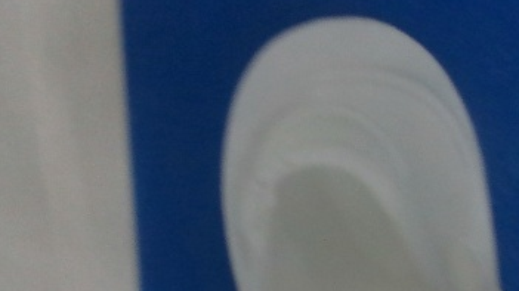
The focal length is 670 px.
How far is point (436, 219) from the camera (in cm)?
13.6
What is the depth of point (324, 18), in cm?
12.7
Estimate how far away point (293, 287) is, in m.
0.142
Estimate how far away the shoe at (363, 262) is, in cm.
14.1
